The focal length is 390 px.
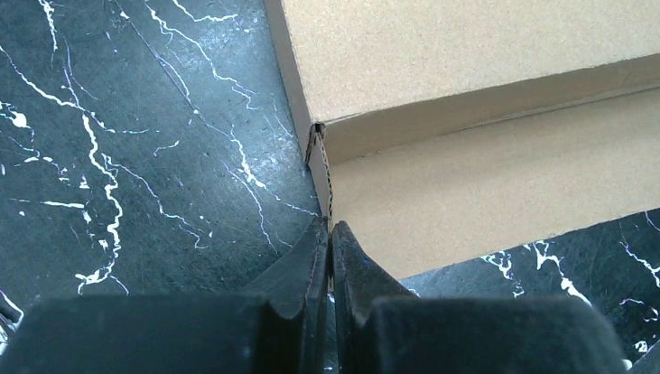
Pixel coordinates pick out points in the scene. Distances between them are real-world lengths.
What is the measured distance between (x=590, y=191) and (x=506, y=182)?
43 mm

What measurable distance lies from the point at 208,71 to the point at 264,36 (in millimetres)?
33

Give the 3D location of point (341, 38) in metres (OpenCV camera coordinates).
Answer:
(0.004, -0.048, 0.125)

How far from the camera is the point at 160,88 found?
0.616 ft

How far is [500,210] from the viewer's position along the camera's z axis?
182 mm

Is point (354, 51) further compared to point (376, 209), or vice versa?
point (376, 209)

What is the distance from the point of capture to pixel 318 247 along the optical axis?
0.112 meters

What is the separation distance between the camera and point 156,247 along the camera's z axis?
7.21 inches

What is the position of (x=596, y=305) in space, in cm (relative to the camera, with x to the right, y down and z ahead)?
(14.0, 6.2, 20.1)

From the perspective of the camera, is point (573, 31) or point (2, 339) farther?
point (2, 339)

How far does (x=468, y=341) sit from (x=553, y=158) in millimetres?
181

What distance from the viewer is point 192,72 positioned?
0.190 metres

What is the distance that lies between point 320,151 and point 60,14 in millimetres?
154

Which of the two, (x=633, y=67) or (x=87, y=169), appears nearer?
(x=633, y=67)

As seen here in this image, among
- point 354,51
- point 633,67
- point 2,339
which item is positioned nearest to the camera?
point 354,51

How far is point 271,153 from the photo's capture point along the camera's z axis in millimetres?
191

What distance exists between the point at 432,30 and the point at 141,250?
15.7 cm

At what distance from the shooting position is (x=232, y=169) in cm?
18.8

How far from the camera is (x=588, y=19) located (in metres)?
0.136

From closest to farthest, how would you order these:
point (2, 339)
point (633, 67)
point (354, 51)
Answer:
1. point (354, 51)
2. point (633, 67)
3. point (2, 339)

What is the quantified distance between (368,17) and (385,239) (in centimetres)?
9.6

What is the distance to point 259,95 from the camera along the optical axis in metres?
0.192

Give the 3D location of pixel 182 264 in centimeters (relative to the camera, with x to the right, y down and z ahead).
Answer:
(-6.9, 3.6, 18.4)
